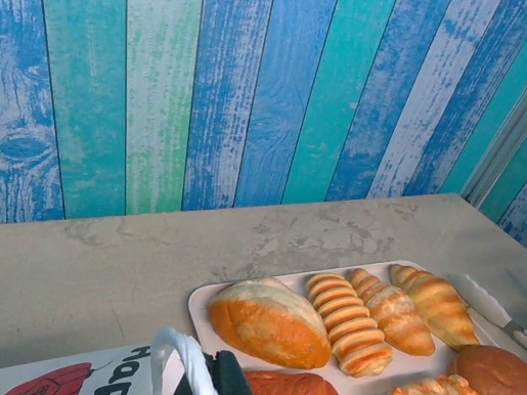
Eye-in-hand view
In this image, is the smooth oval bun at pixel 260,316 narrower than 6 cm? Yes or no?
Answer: no
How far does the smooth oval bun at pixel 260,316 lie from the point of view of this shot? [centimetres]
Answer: approx. 44.1 cm
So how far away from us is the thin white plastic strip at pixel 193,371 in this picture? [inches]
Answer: approx. 3.1 in
